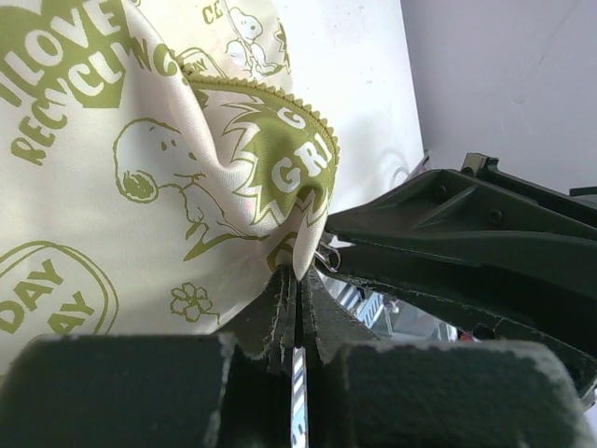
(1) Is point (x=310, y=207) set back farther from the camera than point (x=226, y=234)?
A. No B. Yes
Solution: A. No
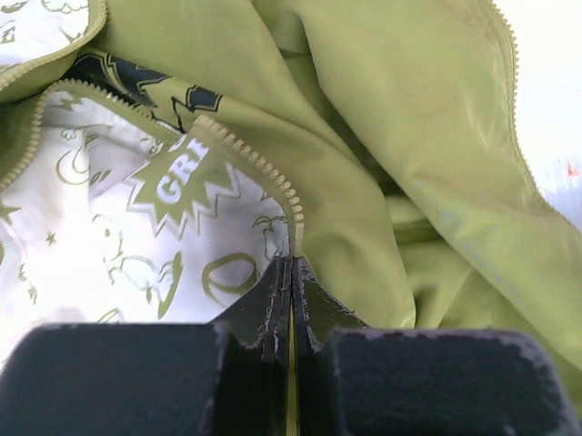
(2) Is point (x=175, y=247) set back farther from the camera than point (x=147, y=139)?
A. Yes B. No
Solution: B. No
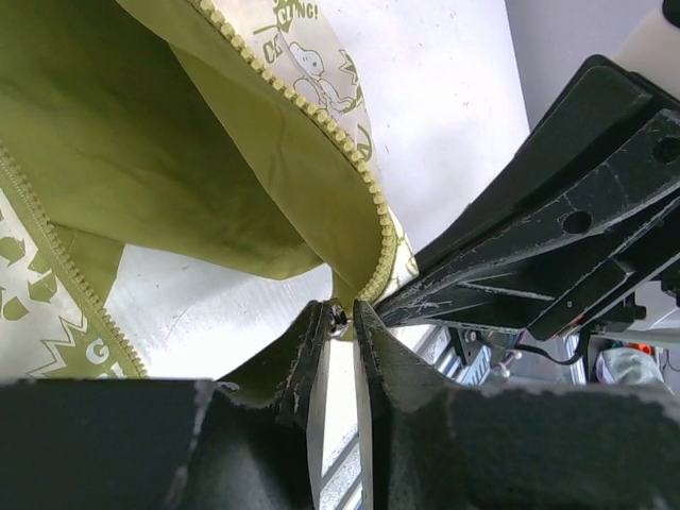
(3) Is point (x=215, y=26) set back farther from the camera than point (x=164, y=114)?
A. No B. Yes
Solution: A. No
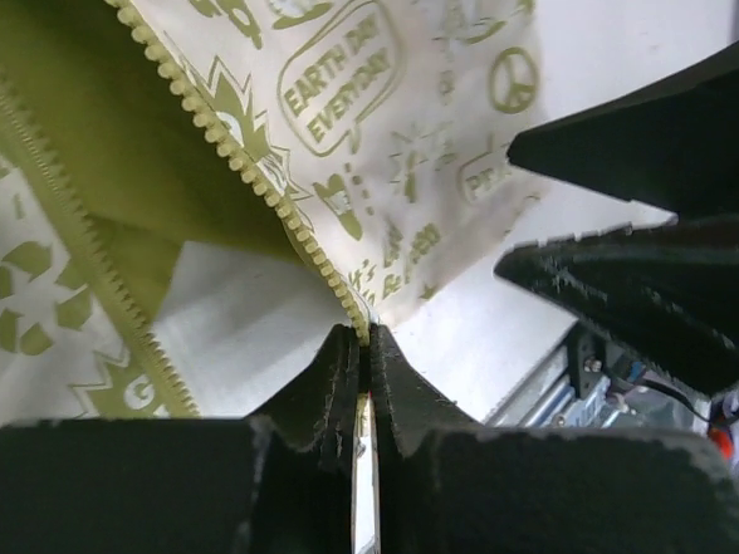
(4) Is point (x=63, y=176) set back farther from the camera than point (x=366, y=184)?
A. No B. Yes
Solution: A. No
